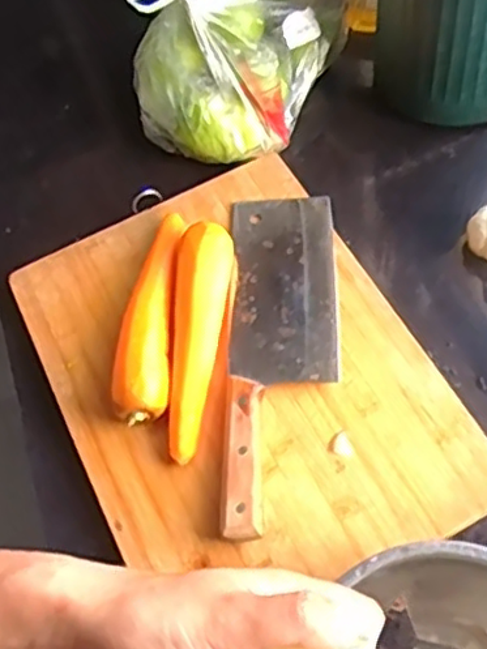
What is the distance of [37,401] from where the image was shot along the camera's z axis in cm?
63.7

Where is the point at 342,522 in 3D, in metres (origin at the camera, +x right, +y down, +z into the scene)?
(0.072, 0.141, 0.553)

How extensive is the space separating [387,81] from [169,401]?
0.398m

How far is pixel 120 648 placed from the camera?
29.9cm

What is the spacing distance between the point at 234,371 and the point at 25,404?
178 mm

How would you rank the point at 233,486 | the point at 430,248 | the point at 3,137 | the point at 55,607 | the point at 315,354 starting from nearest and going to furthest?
the point at 55,607 < the point at 233,486 < the point at 315,354 < the point at 430,248 < the point at 3,137

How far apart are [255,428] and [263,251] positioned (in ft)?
0.538

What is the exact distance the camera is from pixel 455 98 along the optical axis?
0.680 metres

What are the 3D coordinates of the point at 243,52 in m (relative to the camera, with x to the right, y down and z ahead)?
(0.000, -0.243, 0.659)

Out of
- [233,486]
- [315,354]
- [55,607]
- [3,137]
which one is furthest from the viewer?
[3,137]

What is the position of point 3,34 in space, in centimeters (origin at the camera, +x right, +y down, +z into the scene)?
(-32.0, -38.6, 99.9)

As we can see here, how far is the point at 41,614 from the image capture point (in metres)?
0.309

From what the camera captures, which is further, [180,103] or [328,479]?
[180,103]

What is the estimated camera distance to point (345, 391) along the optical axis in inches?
23.29

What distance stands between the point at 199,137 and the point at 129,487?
0.311 meters

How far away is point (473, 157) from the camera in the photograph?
70.2 cm

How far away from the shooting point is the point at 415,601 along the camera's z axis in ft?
1.713

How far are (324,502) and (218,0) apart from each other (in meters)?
0.440

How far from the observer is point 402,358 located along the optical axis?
1.975 ft

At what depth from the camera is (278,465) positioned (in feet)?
1.889

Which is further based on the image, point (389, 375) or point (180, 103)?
point (180, 103)

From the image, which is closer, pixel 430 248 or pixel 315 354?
pixel 315 354

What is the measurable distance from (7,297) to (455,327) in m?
0.385
